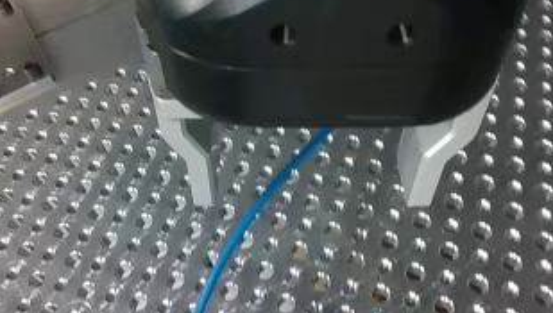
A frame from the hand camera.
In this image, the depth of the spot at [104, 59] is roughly 36cm.
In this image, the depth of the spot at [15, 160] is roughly 32cm.
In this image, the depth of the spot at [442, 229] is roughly 27cm.
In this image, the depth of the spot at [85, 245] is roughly 28cm.
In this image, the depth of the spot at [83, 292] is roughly 27cm.
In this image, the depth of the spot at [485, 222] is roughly 27cm.
